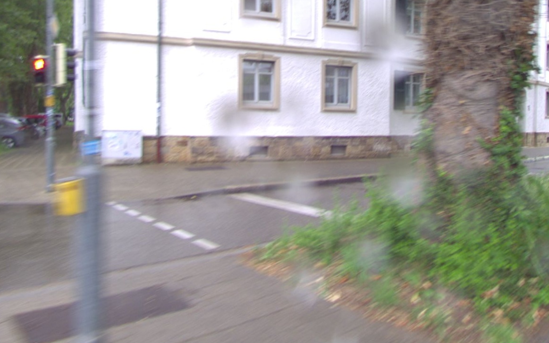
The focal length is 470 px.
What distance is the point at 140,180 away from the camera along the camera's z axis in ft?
38.1

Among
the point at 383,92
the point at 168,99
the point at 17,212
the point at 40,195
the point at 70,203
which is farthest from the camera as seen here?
the point at 383,92

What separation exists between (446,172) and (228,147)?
11186mm

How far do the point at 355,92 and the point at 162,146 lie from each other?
722 centimetres

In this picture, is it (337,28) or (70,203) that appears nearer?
(70,203)

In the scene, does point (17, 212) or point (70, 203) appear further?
point (70, 203)

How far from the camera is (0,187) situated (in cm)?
1093

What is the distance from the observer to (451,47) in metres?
4.70

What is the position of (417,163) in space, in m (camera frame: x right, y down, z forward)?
(1.57, -0.09, 5.15)

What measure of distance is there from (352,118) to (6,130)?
1651 centimetres

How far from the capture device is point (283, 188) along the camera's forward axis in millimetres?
11145

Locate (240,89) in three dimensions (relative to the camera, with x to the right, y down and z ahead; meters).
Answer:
(-1.12, -2.62, 15.46)

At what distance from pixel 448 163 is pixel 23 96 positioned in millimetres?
56544

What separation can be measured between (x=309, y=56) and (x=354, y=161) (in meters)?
3.87

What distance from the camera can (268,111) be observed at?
16.0 meters

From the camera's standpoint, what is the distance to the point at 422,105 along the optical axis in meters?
5.08

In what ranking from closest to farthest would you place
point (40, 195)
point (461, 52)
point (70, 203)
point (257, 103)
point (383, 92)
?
point (461, 52)
point (70, 203)
point (40, 195)
point (257, 103)
point (383, 92)

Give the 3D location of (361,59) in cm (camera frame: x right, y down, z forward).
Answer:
(325, -401, 1707)

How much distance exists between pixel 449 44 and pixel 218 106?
442 inches

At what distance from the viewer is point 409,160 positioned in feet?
15.7

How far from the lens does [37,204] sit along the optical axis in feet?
30.2

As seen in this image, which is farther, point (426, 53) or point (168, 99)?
point (168, 99)

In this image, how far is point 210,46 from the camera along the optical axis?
1491 centimetres
